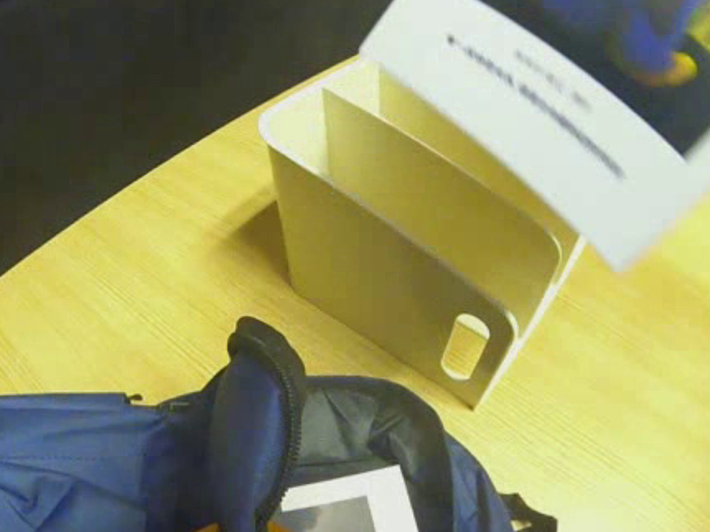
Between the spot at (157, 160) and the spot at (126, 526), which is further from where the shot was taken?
The spot at (157, 160)
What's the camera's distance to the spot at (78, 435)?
290 mm
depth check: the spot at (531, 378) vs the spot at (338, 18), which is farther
The spot at (338, 18)
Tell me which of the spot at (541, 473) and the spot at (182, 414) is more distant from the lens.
The spot at (541, 473)
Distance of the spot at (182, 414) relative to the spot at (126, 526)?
95 mm
